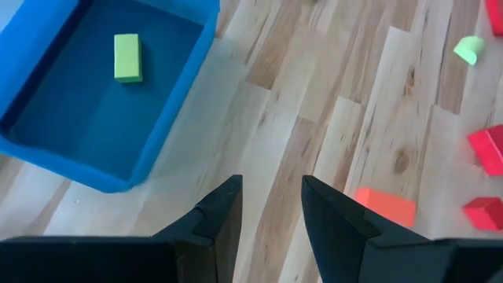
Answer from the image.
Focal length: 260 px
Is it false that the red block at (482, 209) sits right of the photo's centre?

no

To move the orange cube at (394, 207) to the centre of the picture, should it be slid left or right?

left

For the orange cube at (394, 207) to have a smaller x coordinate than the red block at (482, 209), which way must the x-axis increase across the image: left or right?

right

